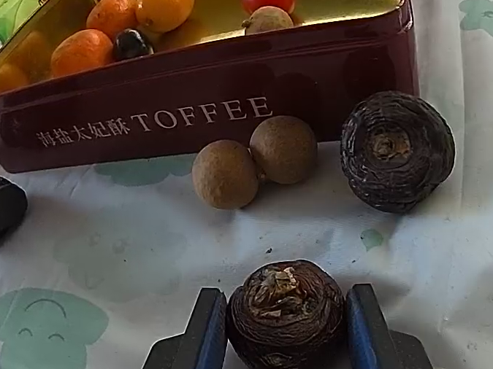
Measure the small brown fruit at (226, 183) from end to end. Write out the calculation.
Actual size ≈ 2.4 cm
Edge pixels: (219, 141), (230, 208)
Size in pixels = √((230 - 219)² + (208 - 141)²) = 68 px
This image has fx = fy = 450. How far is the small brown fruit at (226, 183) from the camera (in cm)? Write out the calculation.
Distance from the camera = focal length × actual size / size in pixels = 450 × 2.4 / 68 = 15.9 cm
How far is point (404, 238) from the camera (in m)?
0.14
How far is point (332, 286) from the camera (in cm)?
11.6
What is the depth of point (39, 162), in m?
0.21
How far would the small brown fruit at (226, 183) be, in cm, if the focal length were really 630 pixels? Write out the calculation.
Distance from the camera = focal length × actual size / size in pixels = 630 × 2.4 / 68 = 22.2 cm
